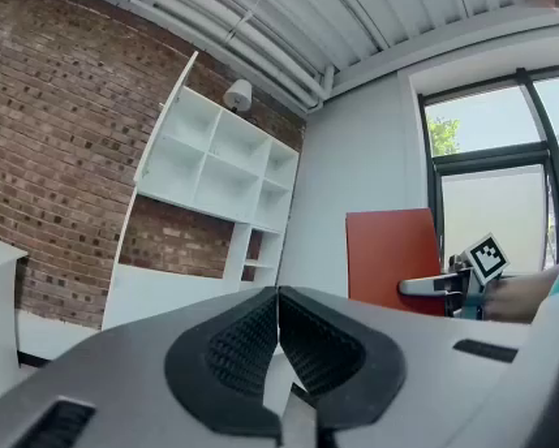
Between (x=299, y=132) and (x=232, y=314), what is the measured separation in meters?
2.17

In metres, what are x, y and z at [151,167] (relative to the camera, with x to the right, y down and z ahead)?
(-0.775, -0.324, 1.028)

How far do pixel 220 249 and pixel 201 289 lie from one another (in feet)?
1.04

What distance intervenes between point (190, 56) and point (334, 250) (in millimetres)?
1959

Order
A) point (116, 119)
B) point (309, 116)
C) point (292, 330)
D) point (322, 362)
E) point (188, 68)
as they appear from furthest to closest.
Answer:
point (309, 116) > point (116, 119) > point (188, 68) > point (292, 330) > point (322, 362)

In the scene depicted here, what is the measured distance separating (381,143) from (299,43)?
4.095ft

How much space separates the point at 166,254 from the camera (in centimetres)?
117.3

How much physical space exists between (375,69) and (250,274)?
209.1cm

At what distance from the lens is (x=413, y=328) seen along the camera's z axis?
64 millimetres

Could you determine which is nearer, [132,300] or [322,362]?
[322,362]

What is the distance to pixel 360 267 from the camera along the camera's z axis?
347 mm

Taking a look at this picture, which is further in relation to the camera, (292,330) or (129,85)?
(129,85)

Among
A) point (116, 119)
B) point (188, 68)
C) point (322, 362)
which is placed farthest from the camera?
point (116, 119)

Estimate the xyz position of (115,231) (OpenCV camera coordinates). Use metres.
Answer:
(-0.963, 0.073, 0.967)

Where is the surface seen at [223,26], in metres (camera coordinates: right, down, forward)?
(-0.427, -1.471, 1.006)

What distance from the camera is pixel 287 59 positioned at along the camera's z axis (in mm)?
1219

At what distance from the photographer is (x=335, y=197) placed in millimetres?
1577

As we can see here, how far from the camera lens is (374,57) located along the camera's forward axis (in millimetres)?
1344

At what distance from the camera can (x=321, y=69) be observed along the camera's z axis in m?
1.68

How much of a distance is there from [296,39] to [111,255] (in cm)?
228.1

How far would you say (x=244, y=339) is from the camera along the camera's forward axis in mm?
82

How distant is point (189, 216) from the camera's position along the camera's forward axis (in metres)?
1.26
